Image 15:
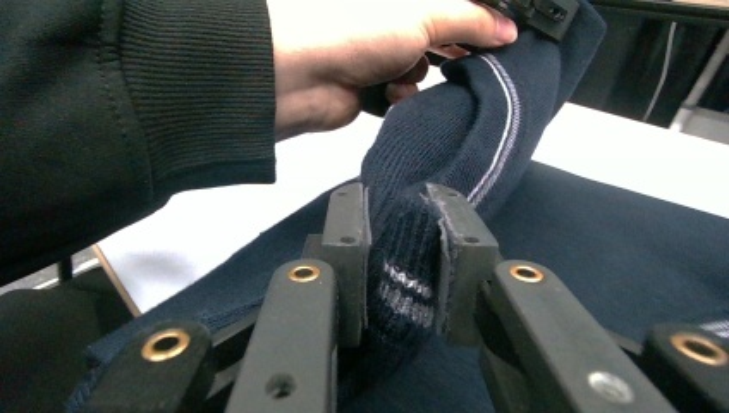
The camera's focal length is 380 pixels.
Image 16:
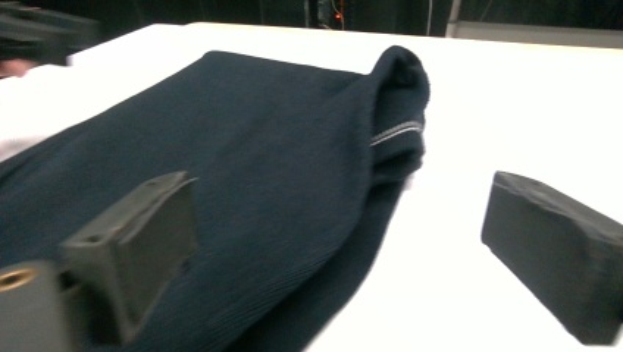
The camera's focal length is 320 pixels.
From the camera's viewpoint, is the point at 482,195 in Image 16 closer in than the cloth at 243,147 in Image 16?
yes
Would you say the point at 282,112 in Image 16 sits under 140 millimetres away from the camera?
no
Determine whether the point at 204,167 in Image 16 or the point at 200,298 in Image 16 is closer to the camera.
the point at 200,298 in Image 16
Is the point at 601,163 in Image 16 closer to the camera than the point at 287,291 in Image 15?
no
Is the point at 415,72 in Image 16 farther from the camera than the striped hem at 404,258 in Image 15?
yes
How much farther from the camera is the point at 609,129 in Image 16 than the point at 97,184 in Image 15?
114 millimetres
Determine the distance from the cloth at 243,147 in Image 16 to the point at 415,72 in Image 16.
140 millimetres
